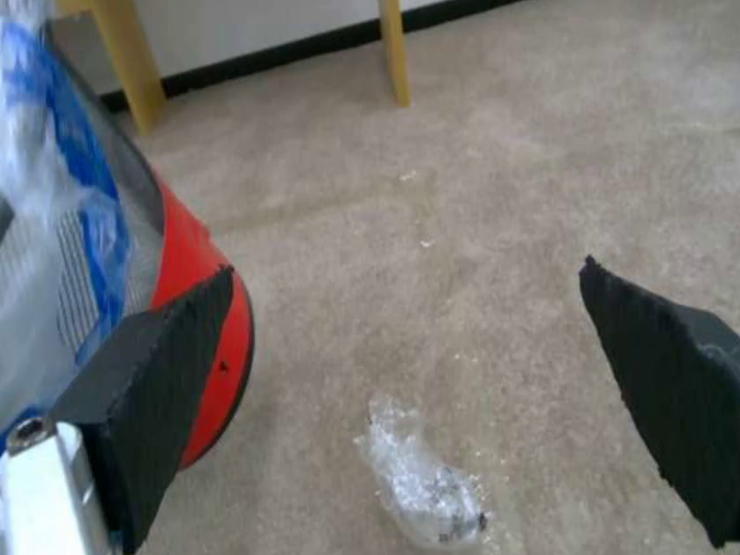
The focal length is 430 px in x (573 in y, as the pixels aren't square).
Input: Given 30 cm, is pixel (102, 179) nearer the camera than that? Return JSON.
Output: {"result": true}
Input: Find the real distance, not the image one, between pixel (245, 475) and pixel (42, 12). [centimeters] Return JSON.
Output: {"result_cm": 36.5}
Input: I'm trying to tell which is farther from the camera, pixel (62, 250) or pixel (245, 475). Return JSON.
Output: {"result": "pixel (245, 475)"}
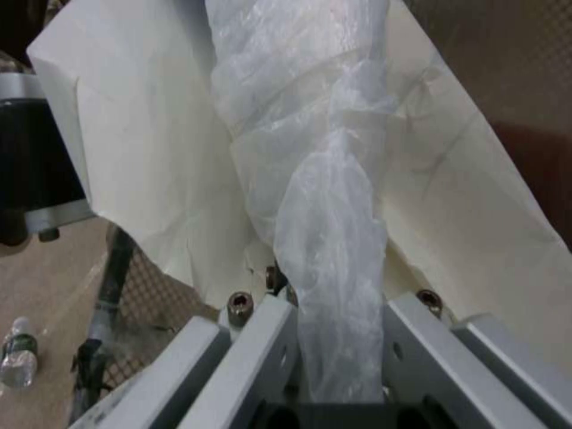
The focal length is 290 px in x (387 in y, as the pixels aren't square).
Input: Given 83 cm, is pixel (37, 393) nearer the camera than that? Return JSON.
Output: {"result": true}
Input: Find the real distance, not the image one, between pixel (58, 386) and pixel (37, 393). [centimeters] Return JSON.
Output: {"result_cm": 4.7}
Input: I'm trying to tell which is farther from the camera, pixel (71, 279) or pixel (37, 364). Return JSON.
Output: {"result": "pixel (71, 279)"}
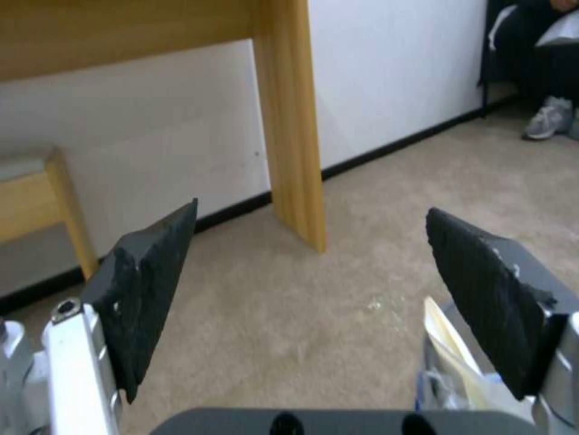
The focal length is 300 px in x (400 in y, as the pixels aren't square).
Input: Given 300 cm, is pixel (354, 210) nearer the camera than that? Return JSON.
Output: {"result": true}
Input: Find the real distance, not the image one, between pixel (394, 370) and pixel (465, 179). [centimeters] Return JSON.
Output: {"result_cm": 97.0}
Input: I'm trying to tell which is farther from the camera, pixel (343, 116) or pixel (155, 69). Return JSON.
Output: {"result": "pixel (343, 116)"}
